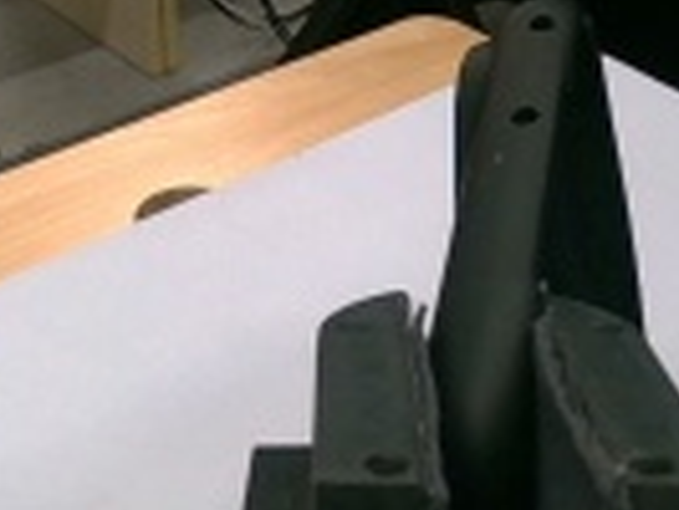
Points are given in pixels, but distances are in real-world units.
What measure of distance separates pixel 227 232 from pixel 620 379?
1.298 feet

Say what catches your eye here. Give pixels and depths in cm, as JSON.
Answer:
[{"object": "case", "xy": [523, 196], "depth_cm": 11.5}]

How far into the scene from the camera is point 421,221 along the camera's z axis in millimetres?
489

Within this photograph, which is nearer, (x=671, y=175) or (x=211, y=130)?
(x=671, y=175)

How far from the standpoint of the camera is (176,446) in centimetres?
38.0

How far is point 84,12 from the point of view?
1.907m

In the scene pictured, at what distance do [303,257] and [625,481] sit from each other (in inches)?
15.52

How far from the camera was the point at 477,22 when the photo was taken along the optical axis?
1604 mm

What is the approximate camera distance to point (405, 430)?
0.085m

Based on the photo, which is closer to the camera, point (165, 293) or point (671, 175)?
point (165, 293)

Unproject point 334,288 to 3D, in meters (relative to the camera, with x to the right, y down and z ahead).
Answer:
(-0.002, 0.014, 0.451)

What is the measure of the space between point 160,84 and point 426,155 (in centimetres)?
134.0

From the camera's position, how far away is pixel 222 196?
1.635 ft

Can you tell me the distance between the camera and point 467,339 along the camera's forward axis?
0.335ft

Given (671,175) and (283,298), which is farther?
(671,175)

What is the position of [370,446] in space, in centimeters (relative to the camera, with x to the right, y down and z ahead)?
(0.2, 1.4, 8.2)

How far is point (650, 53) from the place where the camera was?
138.4cm

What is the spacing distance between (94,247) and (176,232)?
0.035m
